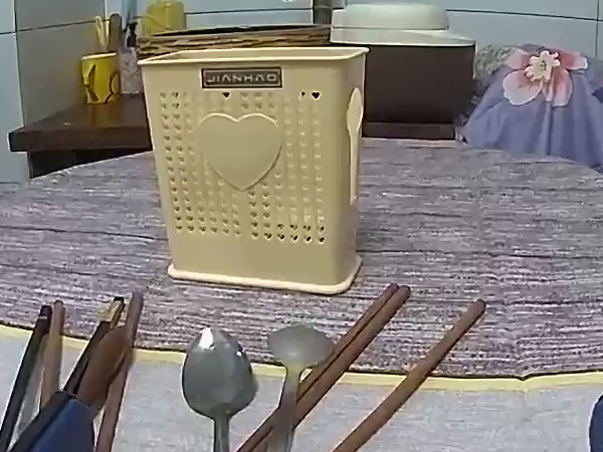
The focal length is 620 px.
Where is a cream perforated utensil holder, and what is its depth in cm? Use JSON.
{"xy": [257, 134], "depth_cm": 37.7}
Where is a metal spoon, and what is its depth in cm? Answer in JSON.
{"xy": [218, 379], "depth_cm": 28.8}
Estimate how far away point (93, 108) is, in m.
1.187
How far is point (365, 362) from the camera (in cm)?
33.0
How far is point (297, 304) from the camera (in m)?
0.392
